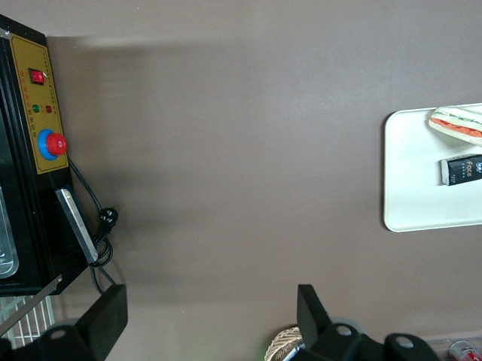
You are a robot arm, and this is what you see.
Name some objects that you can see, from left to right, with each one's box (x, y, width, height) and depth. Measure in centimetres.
white wire rack: [0, 276, 62, 73], 63.8 cm
white tray: [384, 108, 98, 124], 62.0 cm
sandwich: [429, 107, 53, 40], 53.7 cm
black small box: [441, 154, 41, 32], 57.1 cm

